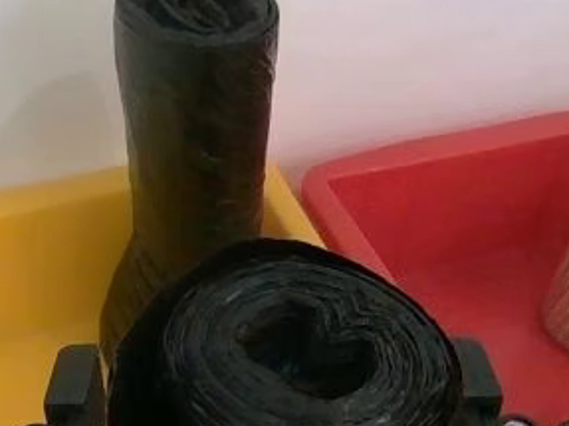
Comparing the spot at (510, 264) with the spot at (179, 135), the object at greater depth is the spot at (510, 264).
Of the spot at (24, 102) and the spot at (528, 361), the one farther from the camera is the spot at (528, 361).
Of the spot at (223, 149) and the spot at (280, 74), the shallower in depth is the spot at (223, 149).
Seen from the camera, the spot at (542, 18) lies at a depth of 35 centimeters.
